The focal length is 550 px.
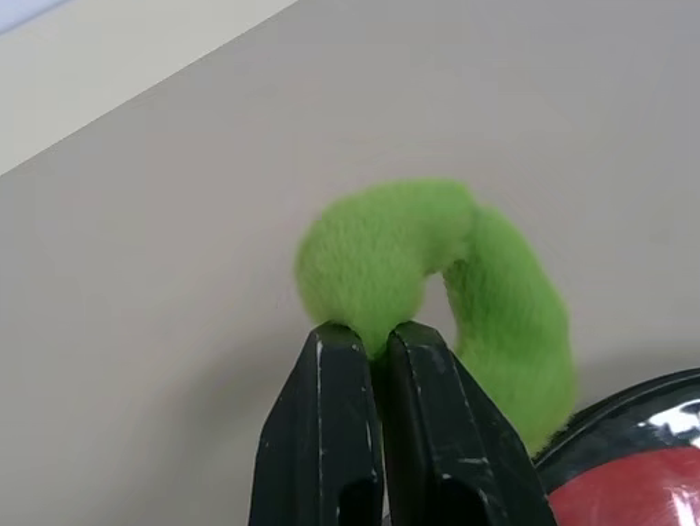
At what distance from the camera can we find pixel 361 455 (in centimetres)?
6.1

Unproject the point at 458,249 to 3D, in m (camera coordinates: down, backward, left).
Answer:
(-0.002, -0.110, -0.022)

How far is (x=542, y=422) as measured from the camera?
0.108m

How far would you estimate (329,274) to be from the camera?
0.094 meters

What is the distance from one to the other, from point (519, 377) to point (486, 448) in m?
0.044

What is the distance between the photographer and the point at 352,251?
96 millimetres

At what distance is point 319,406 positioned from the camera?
0.221 feet

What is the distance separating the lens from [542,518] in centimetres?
6.0

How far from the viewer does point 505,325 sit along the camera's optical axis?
10.8 cm

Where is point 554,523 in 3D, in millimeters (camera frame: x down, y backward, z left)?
(30, -61, -23)

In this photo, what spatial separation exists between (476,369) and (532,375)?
0.039 ft

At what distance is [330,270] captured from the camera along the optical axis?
94 mm

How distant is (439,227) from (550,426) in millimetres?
46

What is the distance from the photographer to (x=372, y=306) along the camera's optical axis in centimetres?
9.1

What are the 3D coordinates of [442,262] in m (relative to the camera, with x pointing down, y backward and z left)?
(0.000, -0.111, -0.018)
